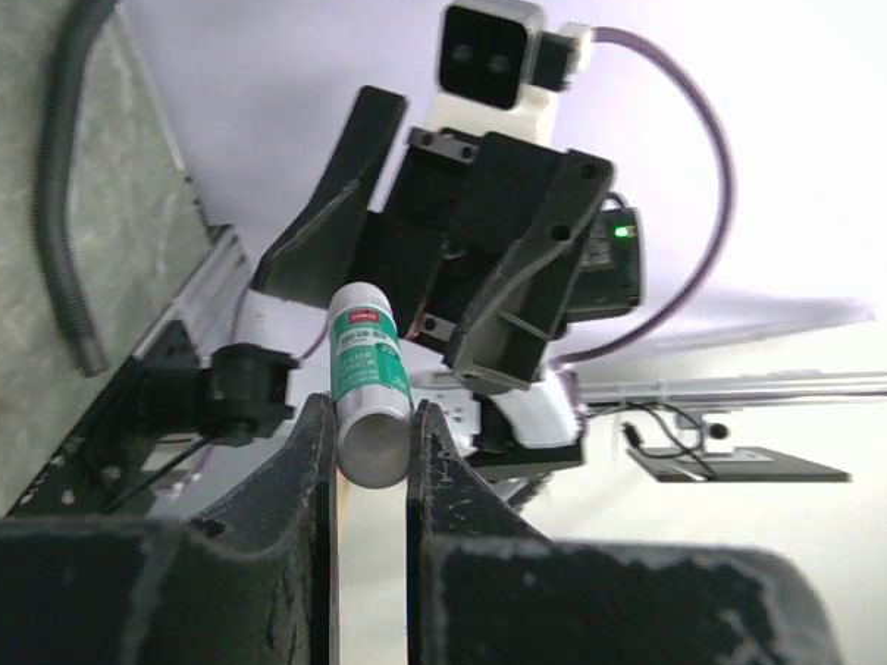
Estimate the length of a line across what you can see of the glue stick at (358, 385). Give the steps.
Actual span ≈ 1.7 cm
Edge pixels: (333, 388), (407, 382)
Span in the image = √((407 − 333)² + (388 − 382)²) = 74 px
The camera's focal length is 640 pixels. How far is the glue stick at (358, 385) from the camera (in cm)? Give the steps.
Distance = focal length × actual span / span in the image = 640 × 1.7 / 74 = 14.7 cm
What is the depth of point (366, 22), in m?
0.657
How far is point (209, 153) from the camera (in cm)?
76.9
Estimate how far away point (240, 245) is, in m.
0.843
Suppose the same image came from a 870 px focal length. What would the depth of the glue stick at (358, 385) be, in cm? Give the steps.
Distance = focal length × actual span / span in the image = 870 × 1.7 / 74 = 20.0 cm
